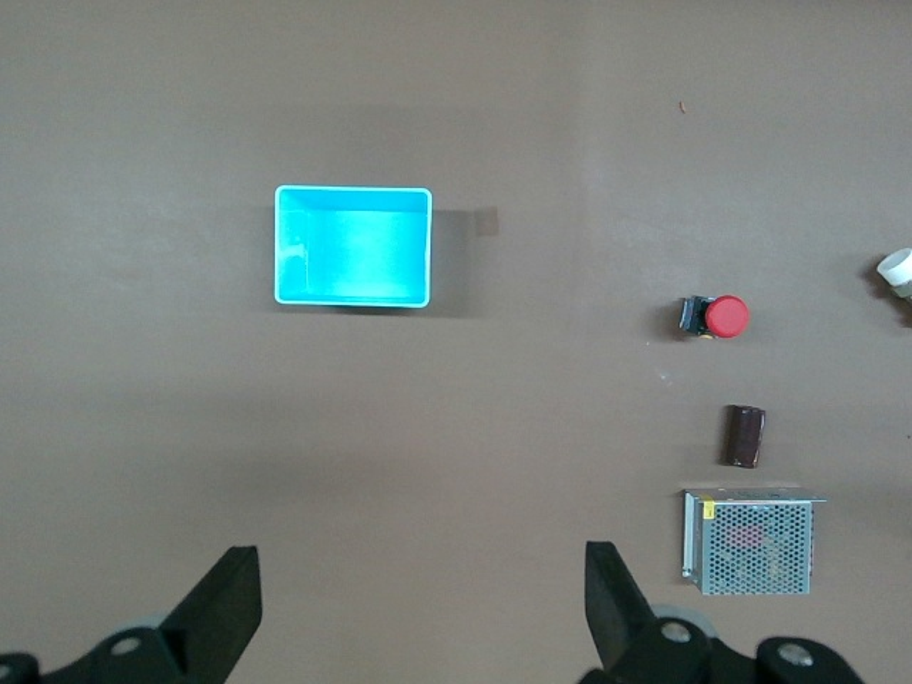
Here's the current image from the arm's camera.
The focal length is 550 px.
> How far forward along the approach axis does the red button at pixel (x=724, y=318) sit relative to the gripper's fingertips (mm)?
I'd say 339 millimeters.
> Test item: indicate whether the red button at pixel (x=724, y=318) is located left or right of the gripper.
I'm going with right.
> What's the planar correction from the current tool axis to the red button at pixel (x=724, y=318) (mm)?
You'd move 248 millimeters right and 60 millimeters up.
